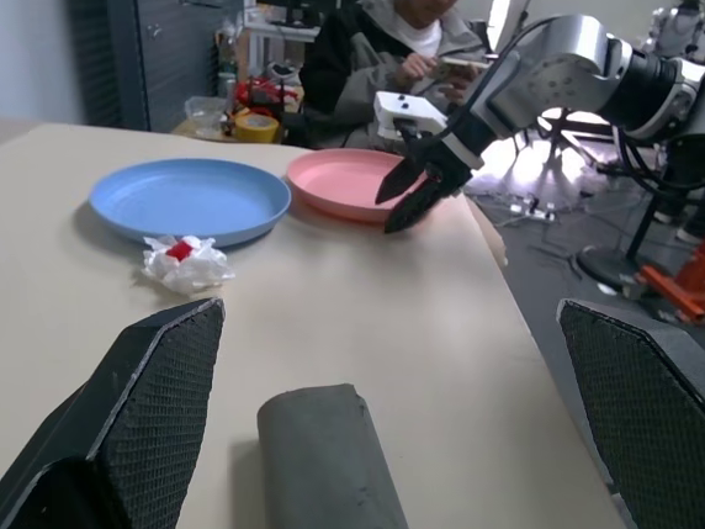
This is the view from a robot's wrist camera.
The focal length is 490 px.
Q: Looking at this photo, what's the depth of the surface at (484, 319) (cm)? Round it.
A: 39 centimetres
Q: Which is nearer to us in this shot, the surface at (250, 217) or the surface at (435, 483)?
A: the surface at (435, 483)
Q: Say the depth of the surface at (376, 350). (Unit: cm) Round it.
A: 34 centimetres
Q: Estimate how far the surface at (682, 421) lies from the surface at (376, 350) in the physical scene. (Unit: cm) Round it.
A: 28 centimetres
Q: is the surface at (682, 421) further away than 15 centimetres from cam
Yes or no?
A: no
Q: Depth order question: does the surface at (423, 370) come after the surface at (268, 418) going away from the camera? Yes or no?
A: yes
